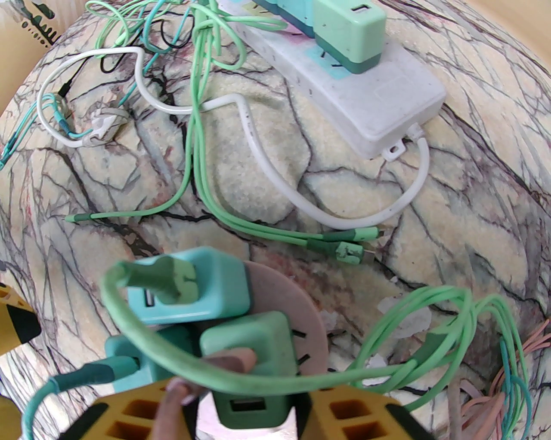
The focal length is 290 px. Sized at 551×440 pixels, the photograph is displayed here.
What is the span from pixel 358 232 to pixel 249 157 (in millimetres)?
84

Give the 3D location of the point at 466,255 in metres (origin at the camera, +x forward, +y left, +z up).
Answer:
(0.138, -0.135, -0.020)

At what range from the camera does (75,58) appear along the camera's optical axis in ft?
0.749

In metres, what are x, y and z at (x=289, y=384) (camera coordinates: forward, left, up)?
(0.067, -0.011, -0.043)

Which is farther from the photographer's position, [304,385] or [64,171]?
[64,171]

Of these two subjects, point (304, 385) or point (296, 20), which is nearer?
point (304, 385)

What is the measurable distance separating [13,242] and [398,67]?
1.252 ft

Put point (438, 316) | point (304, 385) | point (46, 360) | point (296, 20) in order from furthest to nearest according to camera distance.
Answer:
1. point (46, 360)
2. point (296, 20)
3. point (438, 316)
4. point (304, 385)

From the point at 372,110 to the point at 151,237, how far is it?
0.160 metres

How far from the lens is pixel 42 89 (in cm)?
21.9

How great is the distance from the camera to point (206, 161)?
0.628ft

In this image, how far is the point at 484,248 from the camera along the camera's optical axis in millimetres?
135

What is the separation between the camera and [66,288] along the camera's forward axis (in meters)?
0.198

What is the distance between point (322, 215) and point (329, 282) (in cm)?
3.8

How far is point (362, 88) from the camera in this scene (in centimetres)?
14.5

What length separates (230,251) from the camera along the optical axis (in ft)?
0.570

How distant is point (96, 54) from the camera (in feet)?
0.770
